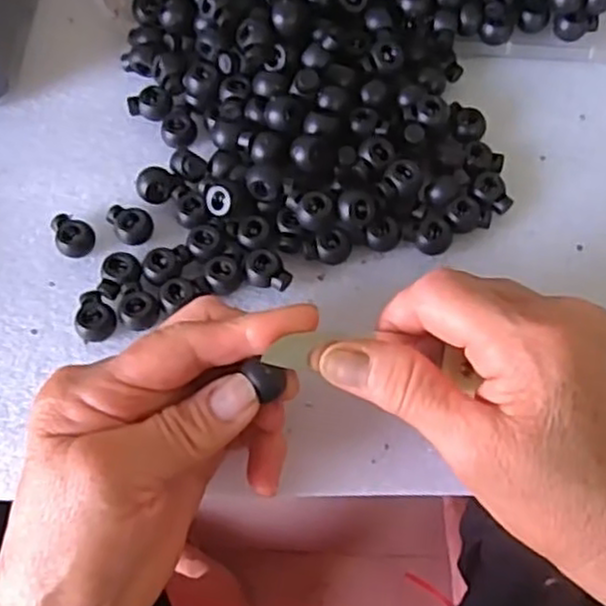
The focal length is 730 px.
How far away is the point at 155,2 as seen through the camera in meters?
0.384

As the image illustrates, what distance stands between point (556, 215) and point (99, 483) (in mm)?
244

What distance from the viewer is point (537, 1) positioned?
381 millimetres

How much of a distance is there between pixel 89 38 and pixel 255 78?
113mm

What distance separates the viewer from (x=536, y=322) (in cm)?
23.9

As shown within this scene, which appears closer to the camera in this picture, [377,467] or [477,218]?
[377,467]

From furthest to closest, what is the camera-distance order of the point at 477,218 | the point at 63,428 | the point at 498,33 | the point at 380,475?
the point at 498,33
the point at 477,218
the point at 380,475
the point at 63,428

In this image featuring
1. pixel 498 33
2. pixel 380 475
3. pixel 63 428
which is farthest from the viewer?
pixel 498 33

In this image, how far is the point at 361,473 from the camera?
30.6cm

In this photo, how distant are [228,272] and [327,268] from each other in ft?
0.154

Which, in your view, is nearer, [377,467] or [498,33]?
[377,467]

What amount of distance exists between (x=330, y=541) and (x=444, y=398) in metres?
0.794

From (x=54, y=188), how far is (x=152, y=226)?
5.6 cm

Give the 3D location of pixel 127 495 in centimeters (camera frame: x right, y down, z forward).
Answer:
(-5.8, 6.4, 24.4)

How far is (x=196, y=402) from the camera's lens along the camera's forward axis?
26.7 cm

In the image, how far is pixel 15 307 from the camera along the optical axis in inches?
13.30

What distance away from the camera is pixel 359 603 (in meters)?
0.957

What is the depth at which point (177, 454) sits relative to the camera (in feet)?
0.840

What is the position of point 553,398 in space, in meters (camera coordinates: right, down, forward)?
(0.080, 0.030, 0.232)

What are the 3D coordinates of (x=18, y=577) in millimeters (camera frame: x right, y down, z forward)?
(-95, 92, 247)

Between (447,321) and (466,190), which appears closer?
(447,321)

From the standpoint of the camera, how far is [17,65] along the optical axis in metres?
0.397

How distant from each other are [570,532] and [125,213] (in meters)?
0.232
